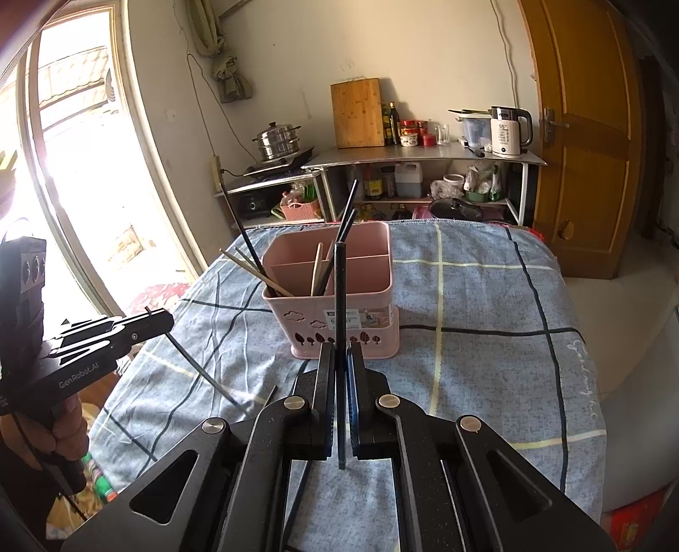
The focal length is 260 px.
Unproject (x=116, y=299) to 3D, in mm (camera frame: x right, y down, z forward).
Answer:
(-2608, 170, 2247)

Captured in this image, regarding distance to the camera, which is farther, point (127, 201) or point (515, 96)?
point (127, 201)

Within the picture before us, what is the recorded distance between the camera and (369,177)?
149.7 cm

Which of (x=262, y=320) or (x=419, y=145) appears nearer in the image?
(x=262, y=320)

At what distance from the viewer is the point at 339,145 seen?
1.486 m

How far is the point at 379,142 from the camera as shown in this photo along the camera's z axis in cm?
137.6

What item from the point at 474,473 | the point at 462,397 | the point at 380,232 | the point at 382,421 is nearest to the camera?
the point at 474,473

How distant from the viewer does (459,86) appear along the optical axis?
1.050 metres

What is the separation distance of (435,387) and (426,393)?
1.4cm

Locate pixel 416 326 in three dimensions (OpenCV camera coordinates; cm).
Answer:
(10.8, 5.7, 34.8)

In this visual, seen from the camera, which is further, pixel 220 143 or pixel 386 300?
pixel 220 143

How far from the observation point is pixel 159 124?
38.97 inches

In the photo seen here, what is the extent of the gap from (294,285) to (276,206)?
4.347ft

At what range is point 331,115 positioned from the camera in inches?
56.04

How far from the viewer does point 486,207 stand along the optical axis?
4.246 ft

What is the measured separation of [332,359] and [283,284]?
223mm

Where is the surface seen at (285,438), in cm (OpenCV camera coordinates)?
(-1.5, 4.4, 6.5)

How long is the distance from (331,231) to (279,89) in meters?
1.668

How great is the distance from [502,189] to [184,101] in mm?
1981

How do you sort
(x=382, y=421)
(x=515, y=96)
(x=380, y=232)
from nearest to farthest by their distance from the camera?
(x=382, y=421)
(x=380, y=232)
(x=515, y=96)

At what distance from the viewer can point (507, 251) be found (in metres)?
0.427

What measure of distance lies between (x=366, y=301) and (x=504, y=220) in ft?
4.520

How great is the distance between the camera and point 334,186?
138.4 cm
